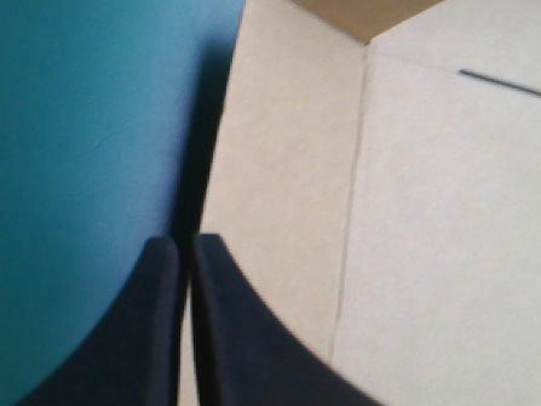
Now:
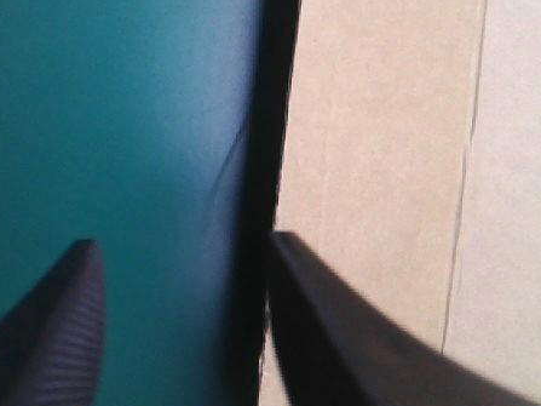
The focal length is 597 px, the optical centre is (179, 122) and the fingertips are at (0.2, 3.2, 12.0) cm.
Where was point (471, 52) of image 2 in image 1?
[337, 250]
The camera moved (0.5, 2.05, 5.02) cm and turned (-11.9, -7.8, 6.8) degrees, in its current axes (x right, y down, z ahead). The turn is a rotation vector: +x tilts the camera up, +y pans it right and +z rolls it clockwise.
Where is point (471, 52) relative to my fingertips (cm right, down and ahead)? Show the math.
Match in image 1: (337, 250)
Lens distortion: small
Without the rotation = (337, 250) rotated by (11.9, 7.8, -6.8) degrees = (431, 102)
Shift in y = 102 − 52 = 50 px
Pixels from centre = 102 − 122 = -20 px
Depth = (focal length × move down − pixels from centre × move ahead) ÷ shift = (597 × 2.05 − (-20) × 5.02) ÷ 50 = (1223.85 − (-100.4)) ÷ 50 = 1324.25 ÷ 50 = 26.5 cm
Right of the camera = (x − centre x) × depth ÷ focal length = (471 − 179) × 26.5 ÷ 597 = 13.0 cm
Down from the camera = (y − centre y) × depth ÷ focal length = (52 − 122) × 26.5 ÷ 597 = -3.1 cm
From the fingertips = (right, down, depth) − fingertips = (13.0, -3.1, 26.5) − (0.2, 3.2, 12.0) = (12.8, -6.3, 14.5) cm
Between the fingers? no
